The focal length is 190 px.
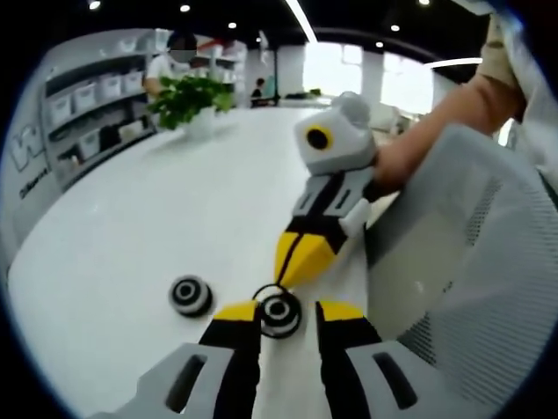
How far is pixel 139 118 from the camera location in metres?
1.819

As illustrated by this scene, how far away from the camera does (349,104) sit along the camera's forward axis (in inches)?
5.85

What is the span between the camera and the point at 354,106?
14.8 cm

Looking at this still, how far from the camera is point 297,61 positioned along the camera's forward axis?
3.722 meters

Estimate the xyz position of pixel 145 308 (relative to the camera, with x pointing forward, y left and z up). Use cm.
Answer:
(14.3, 14.7, -10.6)

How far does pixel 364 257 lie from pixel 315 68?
204.42 inches

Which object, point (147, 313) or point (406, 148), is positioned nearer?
point (147, 313)

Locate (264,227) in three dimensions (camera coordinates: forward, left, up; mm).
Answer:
(248, 19, -24)

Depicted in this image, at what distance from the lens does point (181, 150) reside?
0.568 metres

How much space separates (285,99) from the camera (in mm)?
3053

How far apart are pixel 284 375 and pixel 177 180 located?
41.4 centimetres

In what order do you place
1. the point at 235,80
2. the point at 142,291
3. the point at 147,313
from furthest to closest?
1. the point at 235,80
2. the point at 142,291
3. the point at 147,313

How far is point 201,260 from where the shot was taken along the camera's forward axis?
0.662 feet

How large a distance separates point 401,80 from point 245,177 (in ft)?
17.816

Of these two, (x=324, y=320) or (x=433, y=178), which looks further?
(x=433, y=178)

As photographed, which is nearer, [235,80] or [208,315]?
[208,315]

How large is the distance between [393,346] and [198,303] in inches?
5.99

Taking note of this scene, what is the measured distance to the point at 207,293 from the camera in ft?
0.500

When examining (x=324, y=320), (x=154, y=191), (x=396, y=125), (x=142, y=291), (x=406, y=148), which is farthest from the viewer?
(x=396, y=125)

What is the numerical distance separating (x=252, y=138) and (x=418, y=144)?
52.9 centimetres

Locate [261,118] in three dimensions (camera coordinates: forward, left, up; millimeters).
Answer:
(985, 104, 524)

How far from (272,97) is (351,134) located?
6.339ft

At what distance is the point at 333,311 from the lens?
8.7 cm
